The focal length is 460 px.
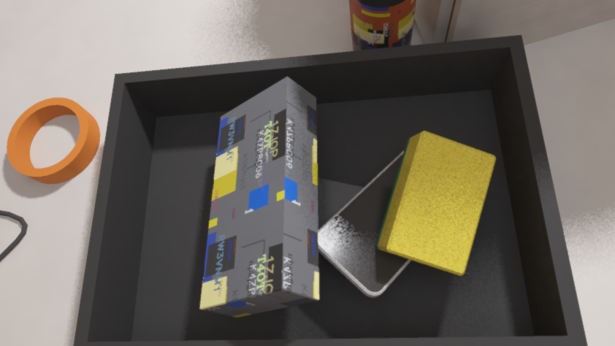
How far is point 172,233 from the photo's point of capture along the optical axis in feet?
1.526

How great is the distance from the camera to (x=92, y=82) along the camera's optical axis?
1.802ft

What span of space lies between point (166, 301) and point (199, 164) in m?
0.141

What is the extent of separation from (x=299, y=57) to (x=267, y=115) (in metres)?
0.076

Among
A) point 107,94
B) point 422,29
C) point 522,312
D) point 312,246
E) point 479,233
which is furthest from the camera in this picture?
point 107,94

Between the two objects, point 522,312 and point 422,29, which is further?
point 422,29

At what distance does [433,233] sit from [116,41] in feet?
1.449

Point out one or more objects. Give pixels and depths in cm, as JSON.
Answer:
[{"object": "box", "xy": [264, 206], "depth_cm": 35.1}, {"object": "sponge", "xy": [436, 202], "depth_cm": 36.1}]

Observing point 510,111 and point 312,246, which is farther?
point 510,111

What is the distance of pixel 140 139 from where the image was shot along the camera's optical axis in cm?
47.6

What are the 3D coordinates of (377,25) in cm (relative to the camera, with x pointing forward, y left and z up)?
(41.3, -6.2, 13.0)

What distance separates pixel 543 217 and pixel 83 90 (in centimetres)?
50.1

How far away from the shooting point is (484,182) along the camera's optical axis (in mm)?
368

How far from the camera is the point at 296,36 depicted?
533 mm

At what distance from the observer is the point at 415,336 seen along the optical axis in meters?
0.402

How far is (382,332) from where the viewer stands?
407 millimetres

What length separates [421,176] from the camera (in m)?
0.362

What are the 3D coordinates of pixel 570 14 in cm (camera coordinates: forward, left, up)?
(45.9, -25.7, 15.5)
